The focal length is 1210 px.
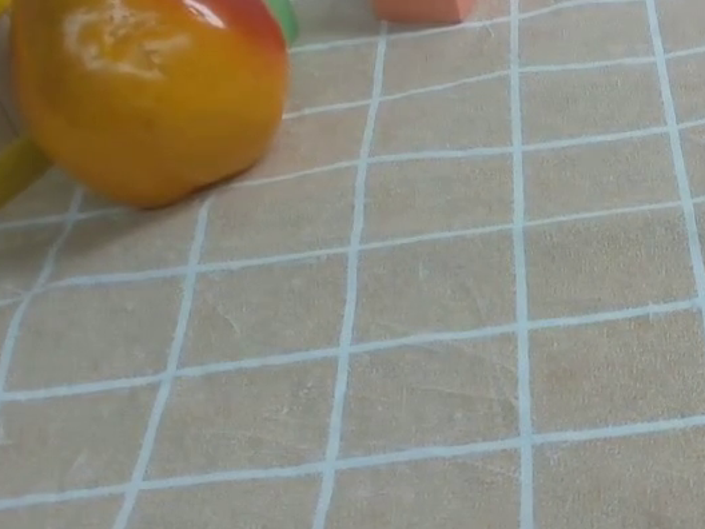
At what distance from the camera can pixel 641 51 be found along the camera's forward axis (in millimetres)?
402

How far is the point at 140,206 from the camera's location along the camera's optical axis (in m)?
0.400

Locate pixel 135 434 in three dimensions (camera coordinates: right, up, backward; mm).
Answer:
(-56, -45, -326)

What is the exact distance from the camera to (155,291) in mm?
371

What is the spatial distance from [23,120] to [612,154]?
179 mm

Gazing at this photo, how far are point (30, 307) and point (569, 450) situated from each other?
179 mm

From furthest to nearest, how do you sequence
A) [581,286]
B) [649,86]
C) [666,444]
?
[649,86] > [581,286] > [666,444]

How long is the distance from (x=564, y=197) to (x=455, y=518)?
0.118 metres

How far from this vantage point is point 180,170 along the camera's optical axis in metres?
0.385

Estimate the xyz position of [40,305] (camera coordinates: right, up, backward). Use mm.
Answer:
(-92, -12, -379)

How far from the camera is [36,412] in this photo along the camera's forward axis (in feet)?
1.124

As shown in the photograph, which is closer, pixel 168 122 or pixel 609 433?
pixel 609 433

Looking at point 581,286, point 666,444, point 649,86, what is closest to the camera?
point 666,444

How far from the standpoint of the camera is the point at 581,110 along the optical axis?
15.19 inches

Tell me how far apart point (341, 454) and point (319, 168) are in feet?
0.408

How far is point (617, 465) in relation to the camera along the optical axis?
0.274 meters

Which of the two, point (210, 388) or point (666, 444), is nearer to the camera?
point (666, 444)

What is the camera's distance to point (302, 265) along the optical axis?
362mm

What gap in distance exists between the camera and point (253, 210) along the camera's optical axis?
390mm

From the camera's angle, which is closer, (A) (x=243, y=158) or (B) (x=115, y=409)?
(B) (x=115, y=409)

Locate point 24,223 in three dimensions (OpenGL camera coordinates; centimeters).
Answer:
(-10.5, 1.3, -41.6)

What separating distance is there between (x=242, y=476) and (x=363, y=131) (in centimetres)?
14.5

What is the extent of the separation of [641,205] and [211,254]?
13.1 centimetres
